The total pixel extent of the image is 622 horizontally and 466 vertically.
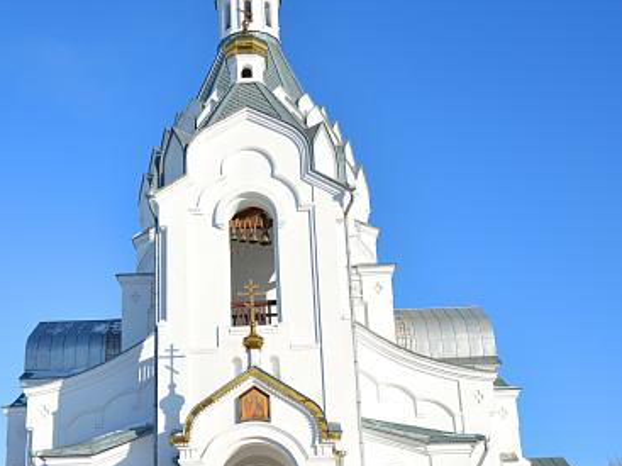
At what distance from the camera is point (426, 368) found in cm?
2410

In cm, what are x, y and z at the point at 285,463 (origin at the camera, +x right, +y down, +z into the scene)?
(-53, 479, 1902)

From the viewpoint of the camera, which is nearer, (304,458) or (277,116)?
(304,458)

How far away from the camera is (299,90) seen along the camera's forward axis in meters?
29.2

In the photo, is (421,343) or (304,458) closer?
(304,458)

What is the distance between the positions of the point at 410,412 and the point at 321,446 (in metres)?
5.80

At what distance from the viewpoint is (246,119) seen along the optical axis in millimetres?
22918

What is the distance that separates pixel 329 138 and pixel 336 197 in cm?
345

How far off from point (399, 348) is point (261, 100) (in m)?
7.24

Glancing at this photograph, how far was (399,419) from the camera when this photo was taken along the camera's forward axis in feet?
77.8

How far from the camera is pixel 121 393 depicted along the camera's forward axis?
22783mm

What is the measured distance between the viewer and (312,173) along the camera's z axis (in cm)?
2241

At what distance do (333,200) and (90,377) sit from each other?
25.1 ft

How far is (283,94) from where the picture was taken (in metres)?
27.7

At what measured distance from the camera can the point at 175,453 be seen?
65.1 ft

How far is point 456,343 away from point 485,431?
503cm

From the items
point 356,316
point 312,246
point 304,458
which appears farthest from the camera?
point 356,316

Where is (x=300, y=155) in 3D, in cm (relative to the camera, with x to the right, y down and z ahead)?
(-26, -190, 2271)

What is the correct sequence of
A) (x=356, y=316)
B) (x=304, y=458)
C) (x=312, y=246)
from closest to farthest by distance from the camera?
(x=304, y=458) < (x=312, y=246) < (x=356, y=316)

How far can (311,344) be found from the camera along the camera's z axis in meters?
21.0

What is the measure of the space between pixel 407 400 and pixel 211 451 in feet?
22.9

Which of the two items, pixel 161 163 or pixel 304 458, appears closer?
pixel 304 458

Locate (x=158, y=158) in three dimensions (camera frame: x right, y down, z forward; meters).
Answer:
(-4.46, -2.18, 26.79)
